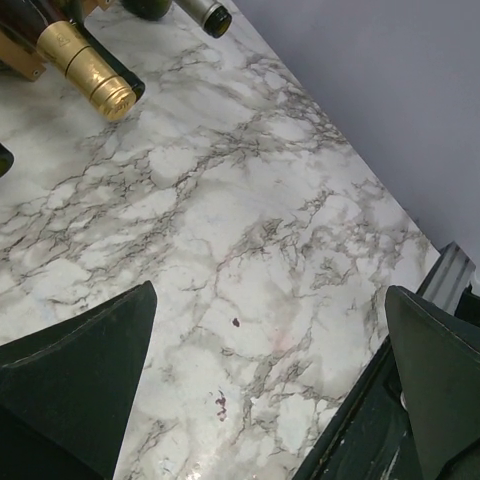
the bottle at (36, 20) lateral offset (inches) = 6.1 to the left
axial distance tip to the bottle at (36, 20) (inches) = 7.6
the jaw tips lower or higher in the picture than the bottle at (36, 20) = lower
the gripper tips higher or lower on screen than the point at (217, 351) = higher
